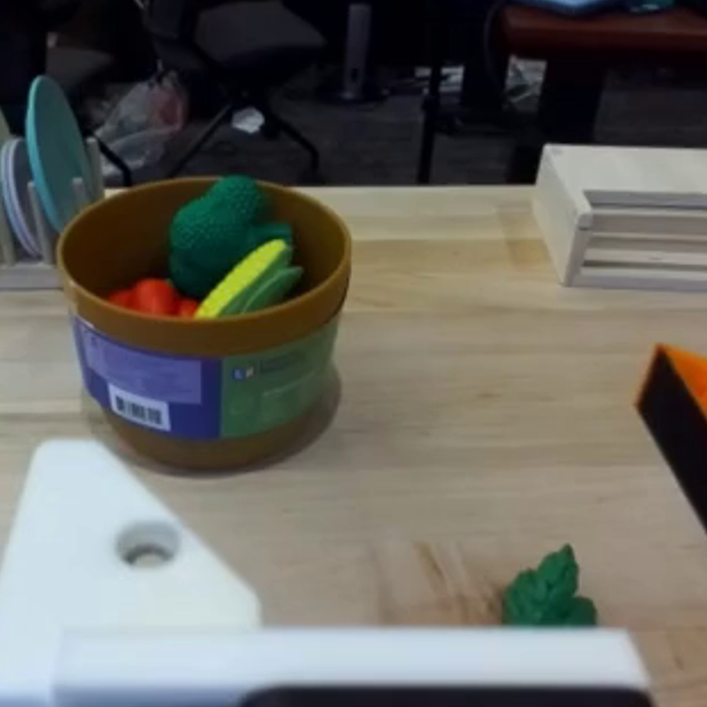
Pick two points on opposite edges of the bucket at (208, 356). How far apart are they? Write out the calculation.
Real size ≈ 12.2 cm
Edges: (71, 324), (338, 324)
Apparent size = 338 - 71 = 267 px
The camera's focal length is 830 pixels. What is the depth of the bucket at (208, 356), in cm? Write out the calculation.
Distance from the camera = focal length · real size / apparent size = 830 · 12.2 / 267 = 37.9 cm
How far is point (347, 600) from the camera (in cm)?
34.7
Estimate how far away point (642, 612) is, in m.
0.341
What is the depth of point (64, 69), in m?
2.150
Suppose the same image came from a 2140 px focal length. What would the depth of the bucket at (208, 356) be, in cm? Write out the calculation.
Distance from the camera = focal length · real size / apparent size = 2140 · 12.2 / 267 = 97.8 cm
